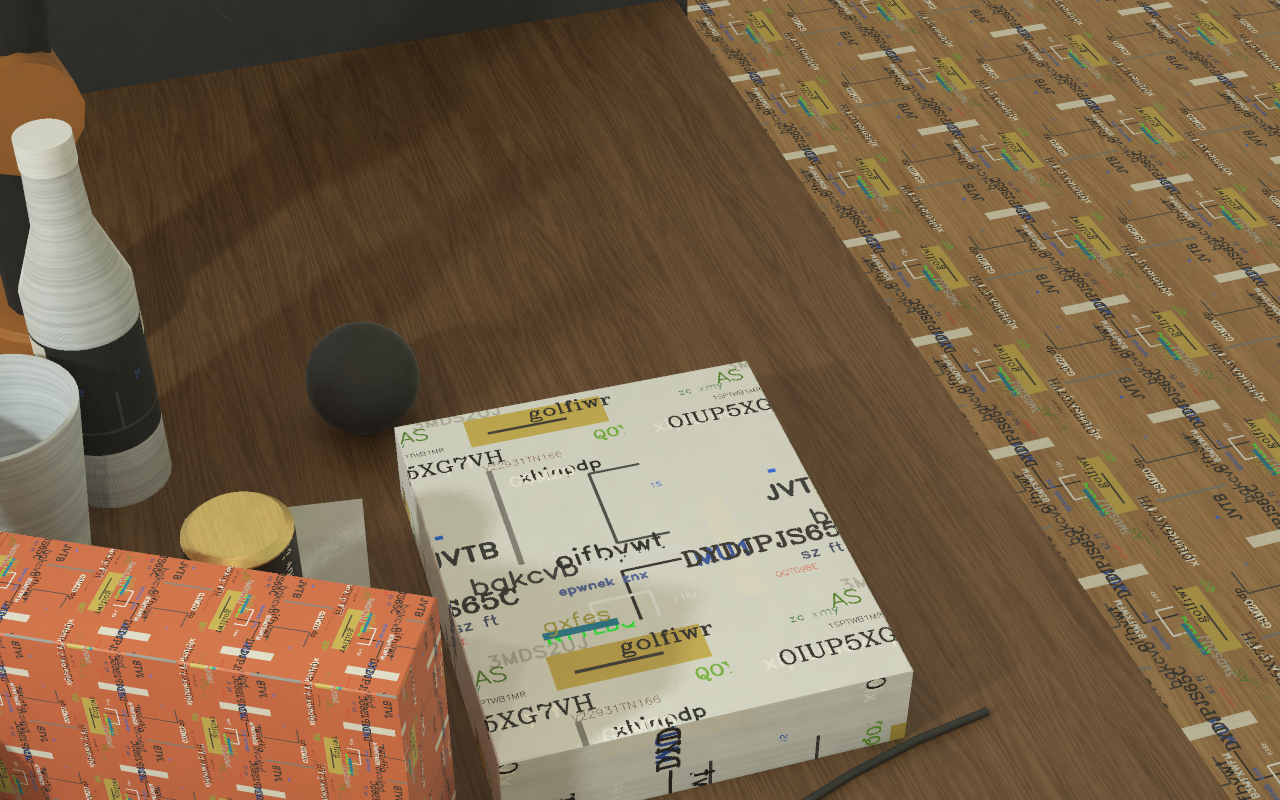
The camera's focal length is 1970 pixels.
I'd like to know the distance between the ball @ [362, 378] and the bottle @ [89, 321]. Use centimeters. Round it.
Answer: Roughly 16 centimetres.
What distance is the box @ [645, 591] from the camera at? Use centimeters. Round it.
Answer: It's 100 centimetres away.
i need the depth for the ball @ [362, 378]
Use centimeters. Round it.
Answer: 112 centimetres.
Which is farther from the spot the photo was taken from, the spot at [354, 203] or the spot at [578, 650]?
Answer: It would be the spot at [354, 203].
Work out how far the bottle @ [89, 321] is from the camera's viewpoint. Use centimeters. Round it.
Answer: 104 centimetres.
